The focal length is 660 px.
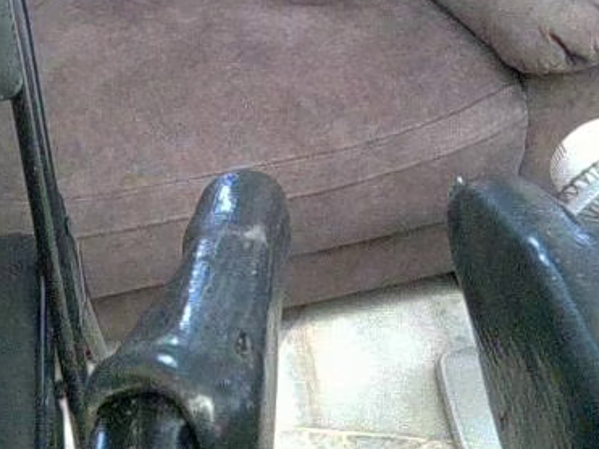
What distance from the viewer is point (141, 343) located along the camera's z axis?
0.06m

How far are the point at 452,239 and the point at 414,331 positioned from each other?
2.913ft

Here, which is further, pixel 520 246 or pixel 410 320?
pixel 410 320

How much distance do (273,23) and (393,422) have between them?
528 millimetres

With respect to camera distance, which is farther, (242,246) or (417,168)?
(417,168)

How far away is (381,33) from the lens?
0.78m

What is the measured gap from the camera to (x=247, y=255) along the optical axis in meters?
0.07

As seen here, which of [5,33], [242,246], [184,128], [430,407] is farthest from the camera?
[430,407]

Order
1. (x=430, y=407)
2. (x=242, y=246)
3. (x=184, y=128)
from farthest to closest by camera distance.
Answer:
(x=430, y=407), (x=184, y=128), (x=242, y=246)

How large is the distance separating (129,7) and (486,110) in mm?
441

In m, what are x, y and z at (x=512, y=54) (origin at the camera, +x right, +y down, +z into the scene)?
(0.249, -0.199, 0.753)

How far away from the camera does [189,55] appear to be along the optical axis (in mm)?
708

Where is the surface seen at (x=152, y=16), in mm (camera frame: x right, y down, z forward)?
(-174, -246, 747)

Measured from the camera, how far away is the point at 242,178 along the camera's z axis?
91mm

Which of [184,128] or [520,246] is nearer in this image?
[520,246]

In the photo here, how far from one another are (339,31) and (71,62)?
0.31 m

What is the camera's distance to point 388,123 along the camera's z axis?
715mm

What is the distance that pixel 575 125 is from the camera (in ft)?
2.61

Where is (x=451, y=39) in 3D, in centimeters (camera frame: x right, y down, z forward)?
(18.7, -22.7, 79.1)

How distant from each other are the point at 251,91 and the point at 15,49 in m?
0.30

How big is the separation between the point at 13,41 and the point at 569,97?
2.031ft

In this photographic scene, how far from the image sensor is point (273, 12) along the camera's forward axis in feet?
2.55

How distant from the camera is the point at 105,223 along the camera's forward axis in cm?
65.2
